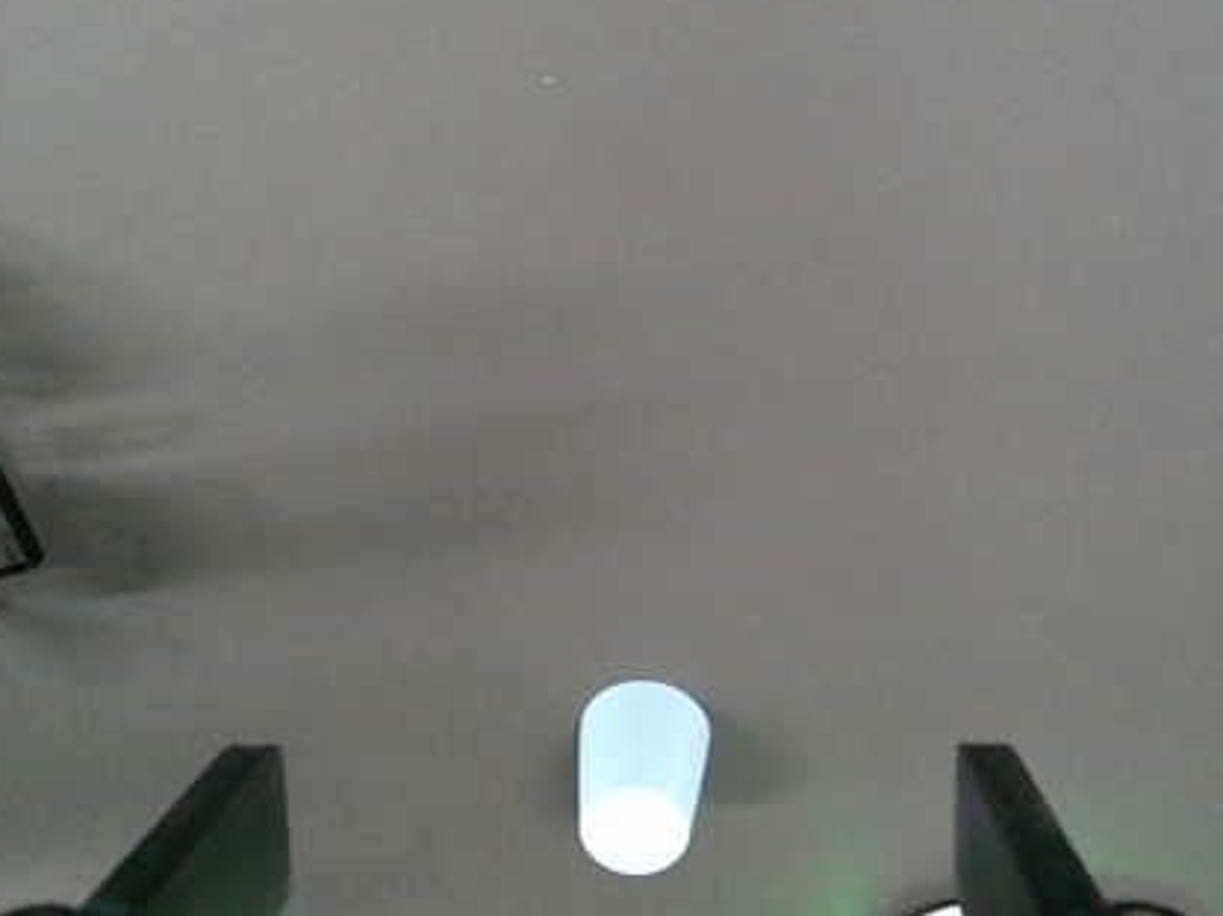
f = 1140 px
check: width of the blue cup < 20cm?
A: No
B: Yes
B: Yes
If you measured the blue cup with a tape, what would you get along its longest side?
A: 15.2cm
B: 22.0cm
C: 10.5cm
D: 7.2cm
C: 10.5cm
